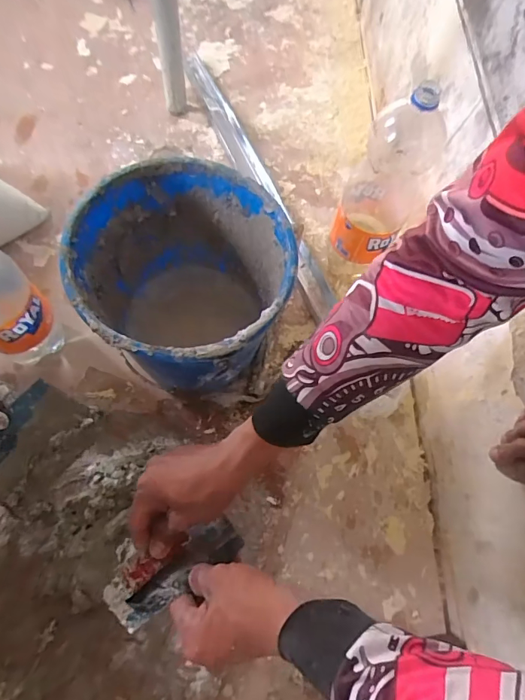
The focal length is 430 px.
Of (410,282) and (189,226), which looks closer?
(410,282)

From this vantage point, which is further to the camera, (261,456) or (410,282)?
(261,456)

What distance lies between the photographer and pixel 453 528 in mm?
595

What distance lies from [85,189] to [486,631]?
3.078 ft

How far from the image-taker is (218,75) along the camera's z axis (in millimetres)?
925

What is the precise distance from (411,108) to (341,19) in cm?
77.8

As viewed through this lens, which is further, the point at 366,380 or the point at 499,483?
the point at 499,483

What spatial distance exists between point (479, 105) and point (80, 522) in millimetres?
754

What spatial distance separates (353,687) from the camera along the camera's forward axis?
0.266 metres

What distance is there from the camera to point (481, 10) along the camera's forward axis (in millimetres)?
565

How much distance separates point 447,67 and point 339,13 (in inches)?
23.91

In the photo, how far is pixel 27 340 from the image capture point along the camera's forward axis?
1.967 ft

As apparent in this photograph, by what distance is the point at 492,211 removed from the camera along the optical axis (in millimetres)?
230

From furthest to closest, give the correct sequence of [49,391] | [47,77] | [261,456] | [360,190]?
[47,77]
[360,190]
[49,391]
[261,456]

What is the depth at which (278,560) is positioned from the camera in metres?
0.606

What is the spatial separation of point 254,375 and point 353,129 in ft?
1.989

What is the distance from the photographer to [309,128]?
0.909 meters

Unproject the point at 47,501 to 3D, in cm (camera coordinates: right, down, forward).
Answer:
(-30.2, 21.3, 59.9)

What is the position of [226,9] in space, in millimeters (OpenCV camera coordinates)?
(-91, -845, 1057)

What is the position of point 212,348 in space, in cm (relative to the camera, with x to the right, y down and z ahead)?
(-5.2, -0.1, 43.8)

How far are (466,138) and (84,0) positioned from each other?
985mm

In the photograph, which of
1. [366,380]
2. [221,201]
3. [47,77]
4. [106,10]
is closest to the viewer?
[366,380]

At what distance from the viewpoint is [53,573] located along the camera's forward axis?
1.747 ft
